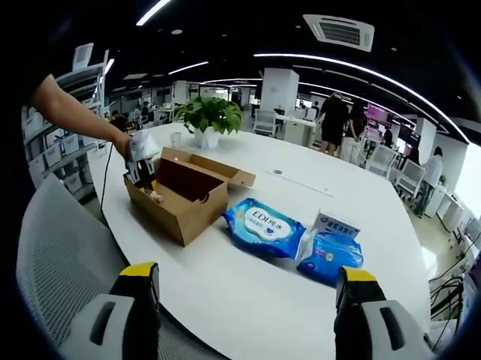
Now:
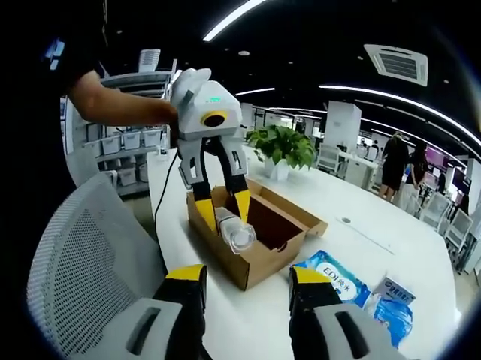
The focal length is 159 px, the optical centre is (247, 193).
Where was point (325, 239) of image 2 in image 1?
[256, 189]
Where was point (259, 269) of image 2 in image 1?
[188, 221]
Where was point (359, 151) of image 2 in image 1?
[297, 112]
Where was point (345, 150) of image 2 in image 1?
[282, 113]
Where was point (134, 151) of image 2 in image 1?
[74, 154]
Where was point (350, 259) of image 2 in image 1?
[283, 204]
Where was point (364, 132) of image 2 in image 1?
[303, 95]
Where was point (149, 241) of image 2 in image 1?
[102, 228]
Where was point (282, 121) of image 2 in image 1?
[217, 93]
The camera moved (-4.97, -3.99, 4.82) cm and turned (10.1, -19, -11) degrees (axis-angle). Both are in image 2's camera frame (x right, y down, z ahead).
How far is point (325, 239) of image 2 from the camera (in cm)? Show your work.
In image 1: (256, 189)
Lens distortion: too large to triangulate
Estimated depth ~ 42.7 cm
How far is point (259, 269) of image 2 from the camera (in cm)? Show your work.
In image 1: (188, 221)
Lens distortion: too large to triangulate
Estimated depth ~ 25.4 cm
